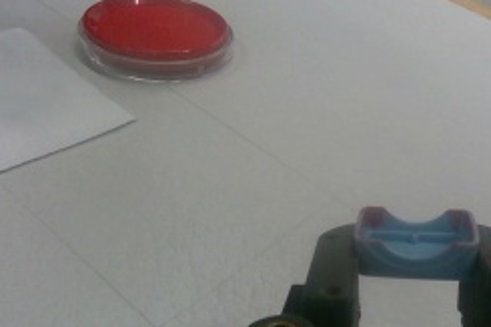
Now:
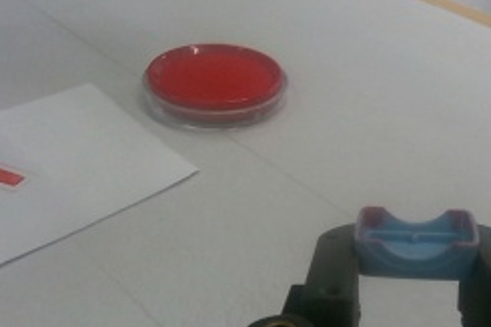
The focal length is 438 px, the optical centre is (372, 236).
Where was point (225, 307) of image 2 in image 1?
[155, 248]
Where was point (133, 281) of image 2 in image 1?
[60, 222]
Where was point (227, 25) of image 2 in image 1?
out of view
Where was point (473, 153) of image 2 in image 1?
[418, 114]
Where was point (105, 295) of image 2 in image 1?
[29, 234]
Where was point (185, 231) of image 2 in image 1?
[118, 176]
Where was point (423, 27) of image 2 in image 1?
out of view
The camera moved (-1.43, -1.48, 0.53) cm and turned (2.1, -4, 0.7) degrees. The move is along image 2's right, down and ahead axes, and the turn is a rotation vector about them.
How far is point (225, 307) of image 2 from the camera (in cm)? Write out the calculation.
Same point in image 1: (155, 248)
Lens distortion: small
With the camera's turn undone = (155, 248) rotated by (-2.1, 4, -0.7) degrees = (192, 266)
Disparity in y = 266 - 307 = -41 px
Pixels from centre = 266 - 236 = 30 px
Depth = (focal length * move down - pixels from centre * move ahead) / disparity = (438 * (-1.48) - 30 * 0.53) / (-41) = (-648.24 - 15.9) / (-41) = -664.14 / (-41) = 16.2 cm
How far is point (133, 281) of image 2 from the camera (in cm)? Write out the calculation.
Same point in image 1: (60, 222)
Lens distortion: small
With the camera's turn undone = (60, 222) rotated by (-2.1, 4, -0.7) degrees = (104, 242)
Disparity in y = 242 - 281 = -39 px
Pixels from centre = 242 - 236 = 6 px
Depth = (focal length * move down - pixels from centre * move ahead) / disparity = (438 * (-1.48) - 6 * 0.53) / (-39) = (-648.24 - 3.18) / (-39) = -651.42 / (-39) = 16.7 cm
